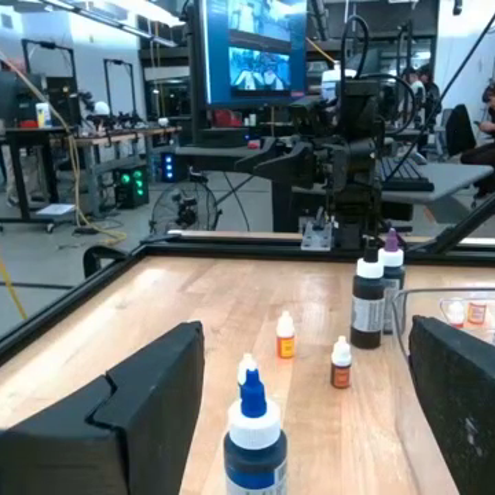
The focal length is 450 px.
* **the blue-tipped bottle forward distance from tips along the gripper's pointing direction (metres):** 0.08
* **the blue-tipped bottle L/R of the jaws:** left
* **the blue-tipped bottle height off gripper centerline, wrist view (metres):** 0.11 down
